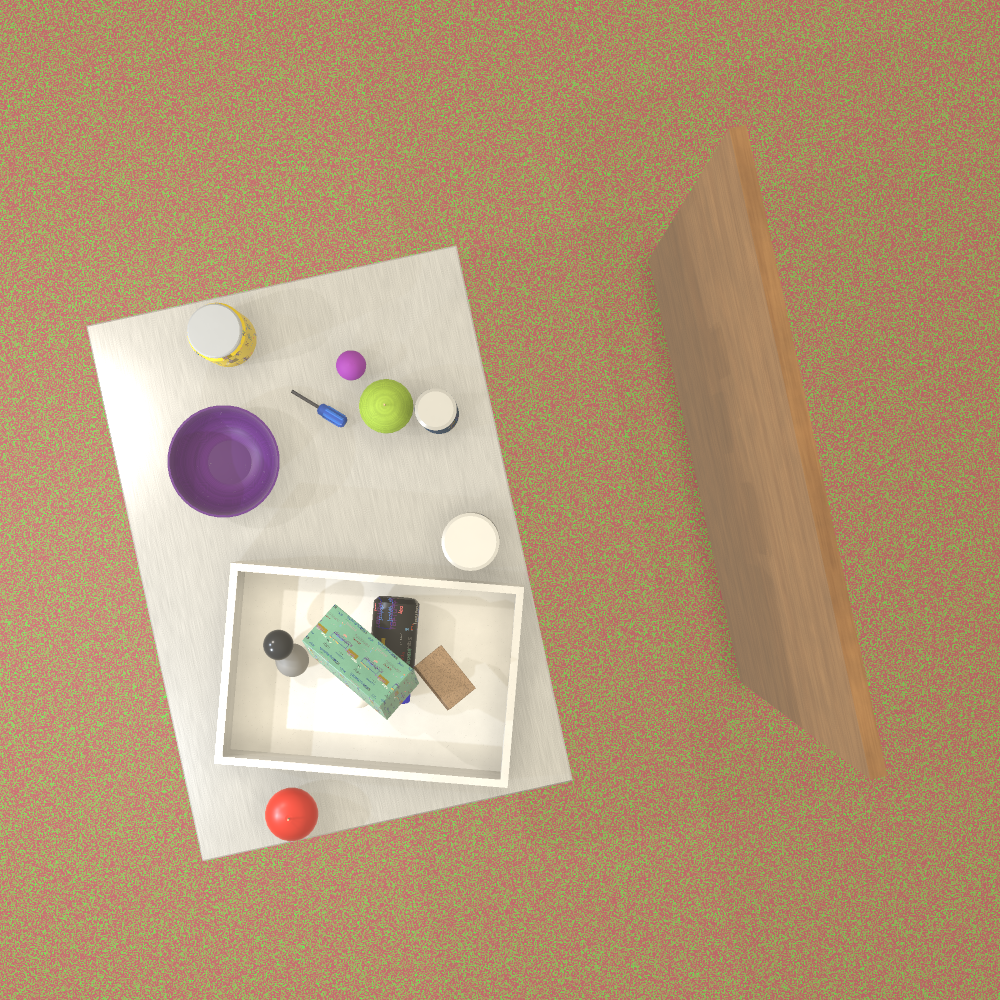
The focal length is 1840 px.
Prompt: What depth would a depth sensor at the camera report for the bowl at pixel (223,461) (m)? Roughly is fine.
Response: Roughly 2.4 m.

Prompt: If I'm looking through this camera, how far away is the box at pixel (444,677) (m)? Roughly is fine.
Response: Roughly 2.4 m.

Prompt: Depth-wise, the ball at pixel (294,662) or the spot at pixel (162,253): which comes first?
Response: The ball at pixel (294,662).

Prompt: How much distance separates the camera from the spot at pixel (426,0) (m)? Roughly is fine.
Response: Roughly 3.2 m.

Prompt: With the spot at pixel (338,773) as zero, what's the depth of the spot at pixel (247,261) (m)? Roughly is fine.
Response: Roughly 0.8 m.

Prompt: Can you tell if the spot at pixel (466,774) is closer to the camera than the spot at pixel (162,744)? Answer yes or no.
Response: Yes.

Prompt: Say the depth of the spot at pixel (587,203). Give it in m. Roughly is fine.
Response: Roughly 3.2 m.

